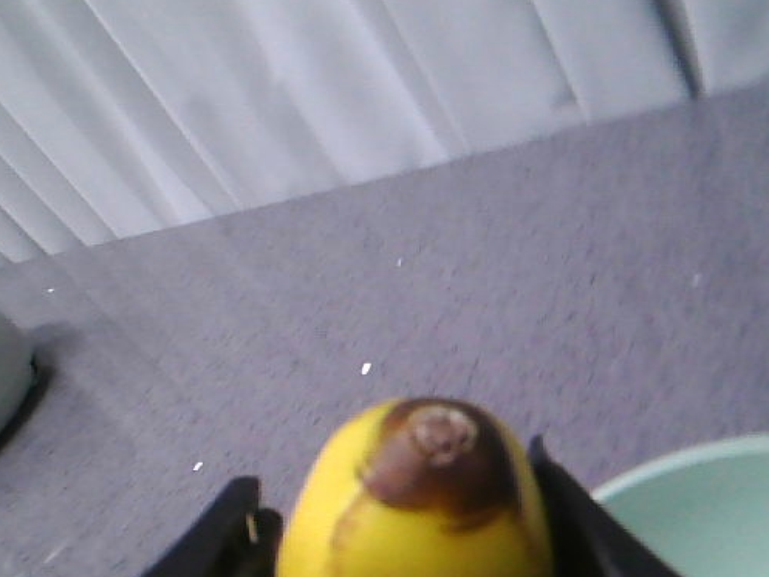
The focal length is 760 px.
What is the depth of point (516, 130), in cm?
67.1
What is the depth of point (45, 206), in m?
1.062
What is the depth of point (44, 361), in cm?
88.1
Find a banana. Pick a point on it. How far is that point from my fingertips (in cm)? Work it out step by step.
Where the fingertips would meet: at (403, 530), depth: about 11.7 cm
Banana: at (413, 570), depth: about 8.6 cm
Ahead = object depth - fingertip depth = 8.6 - 11.7 = -3.1 cm
Right of the fingertips: about 0.0 cm
Down from the fingertips: about -0.4 cm
Total distance = sqrt(ahead^2 + right^2 + down^2) = sqrt((-3.1)^2 + 0.0^2 + (-0.4)^2) = 3.1 cm
